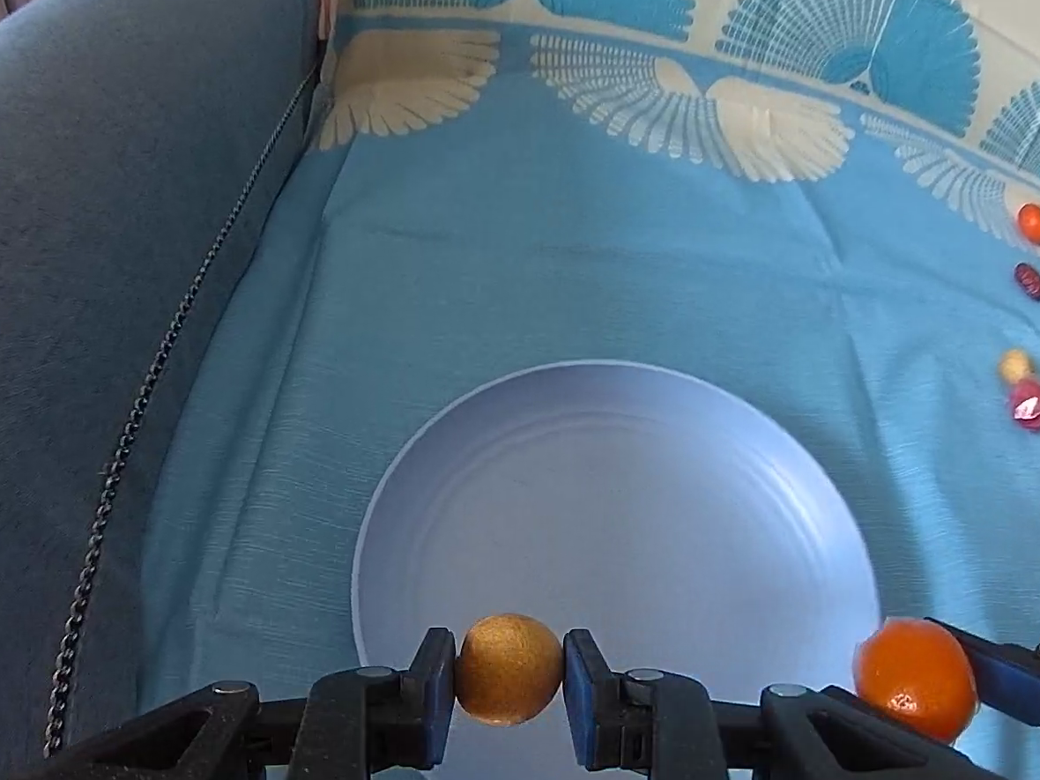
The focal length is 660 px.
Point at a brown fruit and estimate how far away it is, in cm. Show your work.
Location: (510, 669)
Edges: (507, 726), (512, 614)
Span in pixels = √((512 - 507)² + (726 - 614)²) = 112 px
Actual span ≈ 2.4 cm
Depth = focal length · actual span / span in pixels = 660 · 2.4 / 112 = 14.1 cm
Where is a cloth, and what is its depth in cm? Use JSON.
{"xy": [620, 250], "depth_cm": 34.9}
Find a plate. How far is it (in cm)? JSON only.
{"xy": [620, 462], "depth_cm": 27.0}
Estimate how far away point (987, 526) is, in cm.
27.5
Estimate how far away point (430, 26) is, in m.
0.413
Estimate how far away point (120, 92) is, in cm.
20.5
